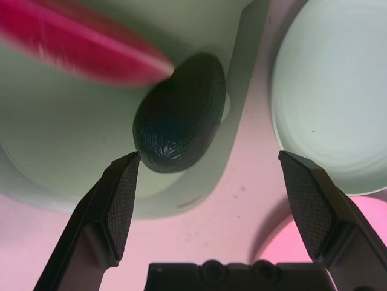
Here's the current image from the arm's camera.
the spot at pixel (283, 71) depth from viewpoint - 0.200 m
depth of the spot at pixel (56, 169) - 0.198 m
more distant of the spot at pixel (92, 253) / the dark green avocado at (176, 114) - the dark green avocado at (176, 114)
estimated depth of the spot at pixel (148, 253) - 0.231 m
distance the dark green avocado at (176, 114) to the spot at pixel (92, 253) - 0.093 m
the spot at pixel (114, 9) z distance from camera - 0.176 m
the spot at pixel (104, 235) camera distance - 0.080 m
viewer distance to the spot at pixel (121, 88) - 0.190 m
